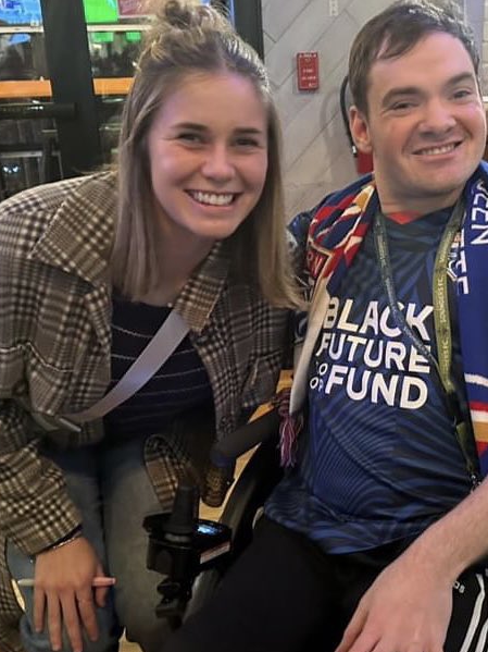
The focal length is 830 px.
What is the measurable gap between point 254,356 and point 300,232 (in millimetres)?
214

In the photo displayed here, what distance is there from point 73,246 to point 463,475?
0.59m

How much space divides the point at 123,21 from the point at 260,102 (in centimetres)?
287

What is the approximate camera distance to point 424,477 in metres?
1.02

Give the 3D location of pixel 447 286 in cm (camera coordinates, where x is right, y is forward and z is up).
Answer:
(25, 103, 5)

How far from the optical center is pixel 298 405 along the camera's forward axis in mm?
1148

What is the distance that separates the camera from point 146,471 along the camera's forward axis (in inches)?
50.5

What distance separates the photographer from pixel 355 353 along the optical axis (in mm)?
1082

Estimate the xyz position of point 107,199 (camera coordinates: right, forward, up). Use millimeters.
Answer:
(-192, 1176, 177)

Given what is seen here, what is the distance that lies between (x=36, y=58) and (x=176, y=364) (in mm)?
3109

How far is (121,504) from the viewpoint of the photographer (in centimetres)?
128

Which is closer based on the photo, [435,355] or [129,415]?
[435,355]

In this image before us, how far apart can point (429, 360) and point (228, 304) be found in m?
0.32

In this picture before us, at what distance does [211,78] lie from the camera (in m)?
1.08

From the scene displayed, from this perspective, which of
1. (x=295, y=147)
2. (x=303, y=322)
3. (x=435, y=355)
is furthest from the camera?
(x=295, y=147)

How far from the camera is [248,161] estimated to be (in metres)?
1.11

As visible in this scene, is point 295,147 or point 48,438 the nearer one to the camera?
point 48,438

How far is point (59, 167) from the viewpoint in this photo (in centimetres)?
401

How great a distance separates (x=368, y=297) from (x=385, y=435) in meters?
0.19

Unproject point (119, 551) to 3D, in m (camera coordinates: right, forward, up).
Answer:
(-0.19, 1.23, -0.34)

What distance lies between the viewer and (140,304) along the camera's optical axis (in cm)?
118

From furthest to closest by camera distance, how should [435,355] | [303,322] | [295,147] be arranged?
[295,147] → [303,322] → [435,355]
